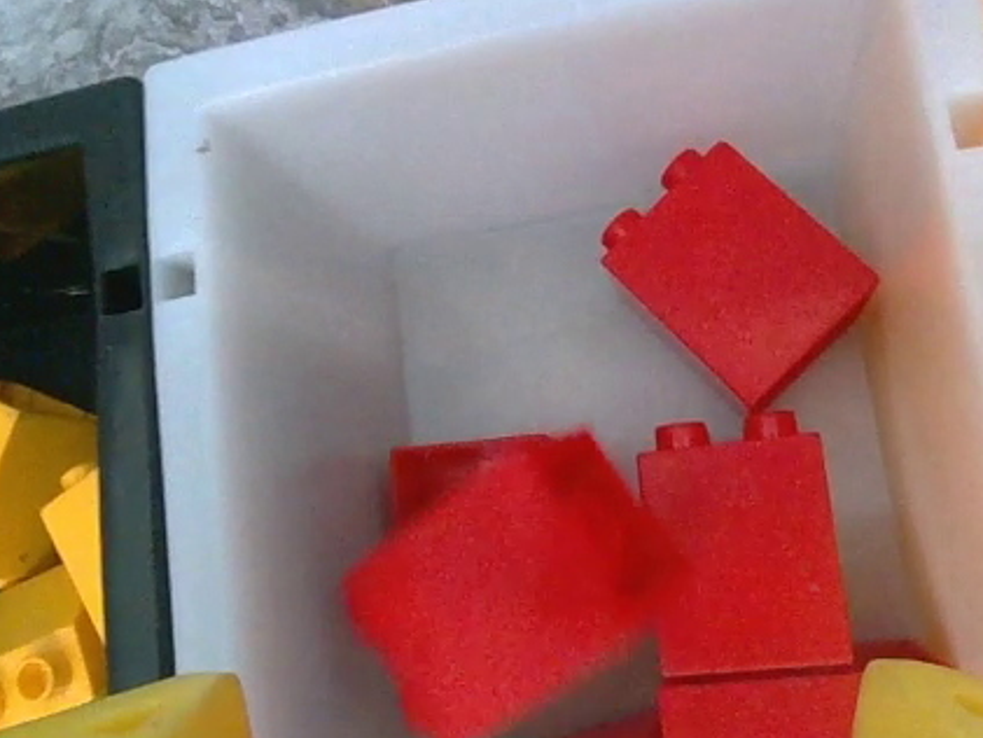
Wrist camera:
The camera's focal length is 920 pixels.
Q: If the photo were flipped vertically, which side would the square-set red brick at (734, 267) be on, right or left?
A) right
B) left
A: A
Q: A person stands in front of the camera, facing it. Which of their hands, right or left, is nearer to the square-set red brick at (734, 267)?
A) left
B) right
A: A
